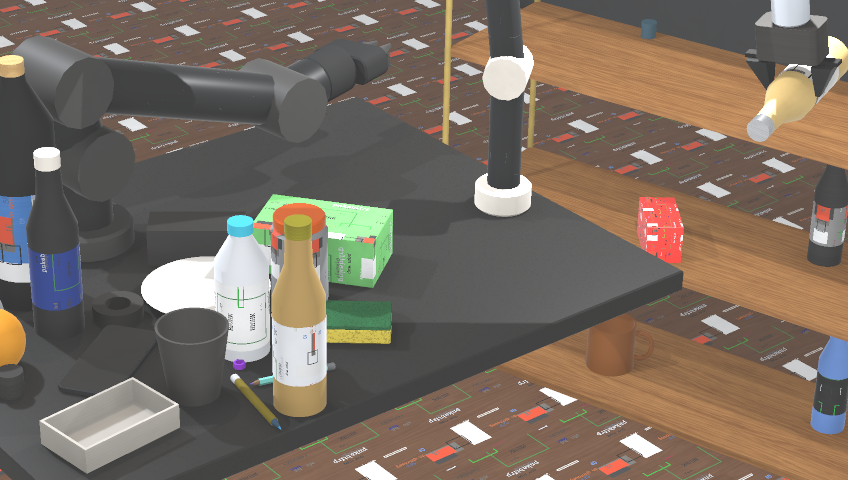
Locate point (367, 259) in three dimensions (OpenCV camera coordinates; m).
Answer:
(-0.070, 0.024, 2.468)

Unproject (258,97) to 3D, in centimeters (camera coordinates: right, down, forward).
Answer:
(-22.0, -19.0, 264.7)

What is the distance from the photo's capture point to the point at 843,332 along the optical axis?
3.300m

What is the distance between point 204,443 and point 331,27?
325.3 centimetres

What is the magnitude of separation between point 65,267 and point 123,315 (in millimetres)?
100

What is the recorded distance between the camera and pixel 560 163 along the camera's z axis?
385.7cm

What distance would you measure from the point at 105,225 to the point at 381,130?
52.1cm

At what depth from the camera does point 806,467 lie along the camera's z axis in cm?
348.7

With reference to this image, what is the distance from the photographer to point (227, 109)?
8.581ft

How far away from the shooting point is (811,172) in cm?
458.6

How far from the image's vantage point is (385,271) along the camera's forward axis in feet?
8.284

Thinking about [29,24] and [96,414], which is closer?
[96,414]

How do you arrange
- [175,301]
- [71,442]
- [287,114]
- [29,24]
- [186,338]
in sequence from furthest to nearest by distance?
[29,24]
[287,114]
[175,301]
[186,338]
[71,442]

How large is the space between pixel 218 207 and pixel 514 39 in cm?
46.1

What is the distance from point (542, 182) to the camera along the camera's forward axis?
3781 mm

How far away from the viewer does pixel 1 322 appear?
2.255 metres

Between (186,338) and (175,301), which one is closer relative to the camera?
(186,338)

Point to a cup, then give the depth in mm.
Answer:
(192, 354), 2192 mm
